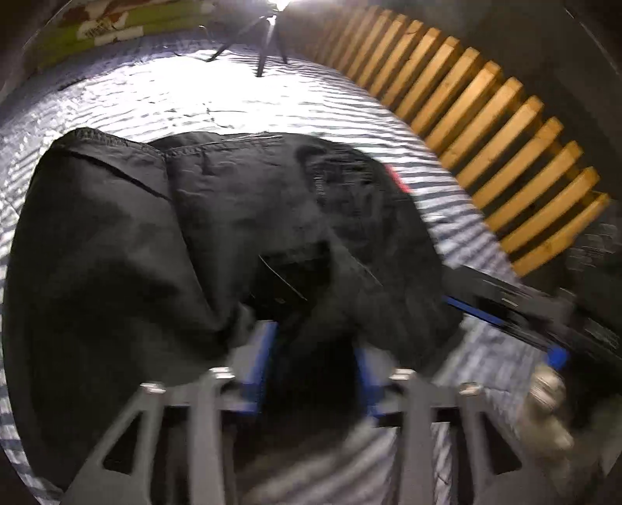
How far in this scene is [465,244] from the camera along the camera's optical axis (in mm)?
360

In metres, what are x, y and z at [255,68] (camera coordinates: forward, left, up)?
(0.426, 0.138, 0.482)

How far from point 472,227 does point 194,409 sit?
1.692ft

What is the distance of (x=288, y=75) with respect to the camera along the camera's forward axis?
0.457m

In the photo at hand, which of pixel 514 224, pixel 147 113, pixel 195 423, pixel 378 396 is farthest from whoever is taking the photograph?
pixel 514 224

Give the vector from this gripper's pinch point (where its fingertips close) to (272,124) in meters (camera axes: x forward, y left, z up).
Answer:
(0.182, 0.058, 0.248)

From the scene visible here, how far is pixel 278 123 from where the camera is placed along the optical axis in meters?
0.318

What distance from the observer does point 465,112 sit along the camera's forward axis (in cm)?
31.6

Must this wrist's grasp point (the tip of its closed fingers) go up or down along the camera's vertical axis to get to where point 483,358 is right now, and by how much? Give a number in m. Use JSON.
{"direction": "down", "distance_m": 0.095}

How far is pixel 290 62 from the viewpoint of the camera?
1.750ft

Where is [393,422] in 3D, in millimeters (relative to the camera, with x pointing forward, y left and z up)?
(62, -27, -51)

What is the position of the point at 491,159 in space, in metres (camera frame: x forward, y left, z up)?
(0.314, -0.331, 0.196)

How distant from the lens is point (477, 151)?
34.4 cm

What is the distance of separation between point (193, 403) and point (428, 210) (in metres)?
0.403

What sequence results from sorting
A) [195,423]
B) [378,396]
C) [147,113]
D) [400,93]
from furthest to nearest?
[400,93] → [147,113] → [378,396] → [195,423]

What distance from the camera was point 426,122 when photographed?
0.415 m

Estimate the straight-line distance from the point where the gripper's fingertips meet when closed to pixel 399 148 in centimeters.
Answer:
45.5

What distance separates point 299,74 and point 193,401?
69.5cm

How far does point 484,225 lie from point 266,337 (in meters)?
0.510

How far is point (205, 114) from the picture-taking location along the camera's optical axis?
275 mm

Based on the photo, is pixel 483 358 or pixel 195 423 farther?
pixel 483 358

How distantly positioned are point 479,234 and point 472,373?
0.295 meters

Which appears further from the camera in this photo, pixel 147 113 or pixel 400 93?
pixel 400 93

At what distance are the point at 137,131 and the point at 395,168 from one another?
0.417 meters

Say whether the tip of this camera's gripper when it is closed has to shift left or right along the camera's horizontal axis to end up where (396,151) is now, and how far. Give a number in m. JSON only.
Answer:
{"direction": "right", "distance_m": 0.172}

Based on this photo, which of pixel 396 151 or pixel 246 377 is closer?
pixel 246 377

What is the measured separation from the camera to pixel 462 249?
34.9cm
